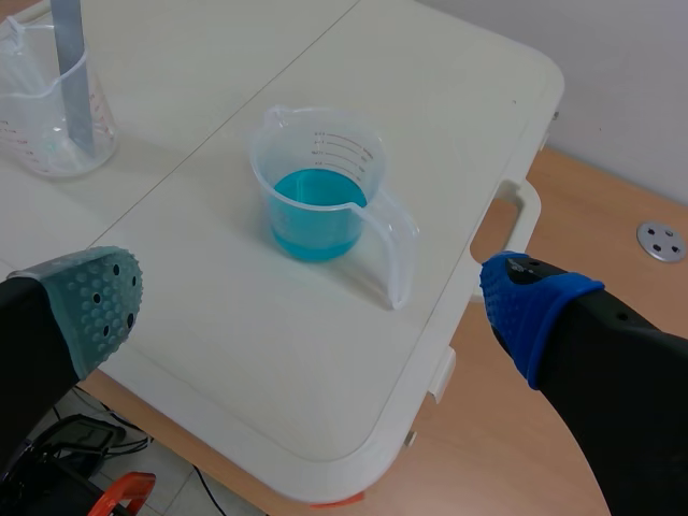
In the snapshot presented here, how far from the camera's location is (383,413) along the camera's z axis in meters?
0.28

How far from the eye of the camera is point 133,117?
376mm

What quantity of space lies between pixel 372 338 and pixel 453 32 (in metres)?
0.39

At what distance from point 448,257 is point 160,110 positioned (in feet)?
0.96

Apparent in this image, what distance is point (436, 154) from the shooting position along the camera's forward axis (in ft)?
1.31

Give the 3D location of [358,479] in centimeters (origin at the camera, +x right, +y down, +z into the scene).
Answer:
(0.5, 14.1, 26.2)

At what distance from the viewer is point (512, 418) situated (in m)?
0.52

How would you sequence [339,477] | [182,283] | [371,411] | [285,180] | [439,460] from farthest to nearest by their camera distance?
[439,460] → [285,180] → [182,283] → [371,411] → [339,477]

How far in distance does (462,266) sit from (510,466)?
30.0 centimetres

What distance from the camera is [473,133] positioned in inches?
16.52

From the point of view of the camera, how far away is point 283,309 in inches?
12.10

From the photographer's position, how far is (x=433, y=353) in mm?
306

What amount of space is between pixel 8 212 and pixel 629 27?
754mm

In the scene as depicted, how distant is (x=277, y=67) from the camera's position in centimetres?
43.1

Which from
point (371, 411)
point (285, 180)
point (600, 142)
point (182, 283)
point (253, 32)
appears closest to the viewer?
point (371, 411)

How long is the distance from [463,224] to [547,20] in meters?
0.45

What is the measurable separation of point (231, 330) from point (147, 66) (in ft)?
0.95

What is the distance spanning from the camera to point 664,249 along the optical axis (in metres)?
0.71

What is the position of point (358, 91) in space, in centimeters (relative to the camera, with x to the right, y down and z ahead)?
(0.8, -16.7, 42.8)

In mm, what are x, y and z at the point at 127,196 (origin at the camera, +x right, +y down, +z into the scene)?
(-180, -48, 336)

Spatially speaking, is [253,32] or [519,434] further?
[519,434]

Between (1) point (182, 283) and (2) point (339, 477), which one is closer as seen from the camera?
(2) point (339, 477)
